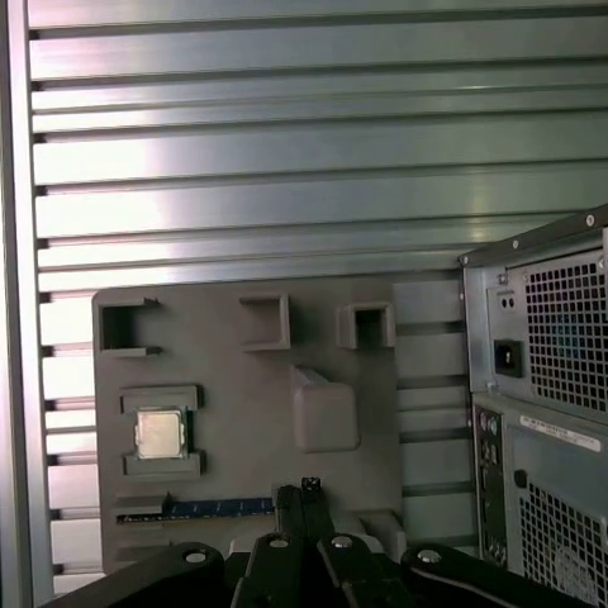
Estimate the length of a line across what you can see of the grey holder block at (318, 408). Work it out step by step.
True size ~ 2.7 cm
Edge pixels: (294, 410), (355, 407)
Size in the image = sqrt((355 - 294)**2 + (410 - 407)**2) = 61 px
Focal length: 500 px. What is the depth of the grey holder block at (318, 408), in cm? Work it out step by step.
Distance from the camera = focal length * true size / size in the image = 500 * 2.7 / 61 = 22.1 cm
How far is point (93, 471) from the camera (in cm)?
36.6
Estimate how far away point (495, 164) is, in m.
0.382
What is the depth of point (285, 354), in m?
0.366
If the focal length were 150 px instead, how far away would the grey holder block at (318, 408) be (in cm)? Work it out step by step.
Distance from the camera = focal length * true size / size in the image = 150 * 2.7 / 61 = 6.6 cm
